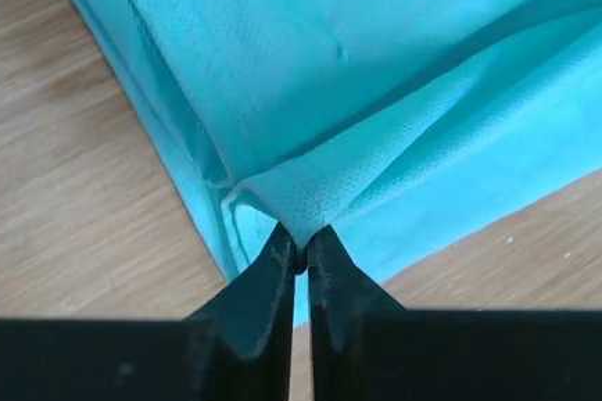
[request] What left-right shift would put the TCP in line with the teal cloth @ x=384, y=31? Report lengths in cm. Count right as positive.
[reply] 2.6
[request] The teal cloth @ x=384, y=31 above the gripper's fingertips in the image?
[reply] yes
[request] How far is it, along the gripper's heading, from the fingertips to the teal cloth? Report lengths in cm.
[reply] 6.3
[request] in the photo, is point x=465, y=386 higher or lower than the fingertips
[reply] lower
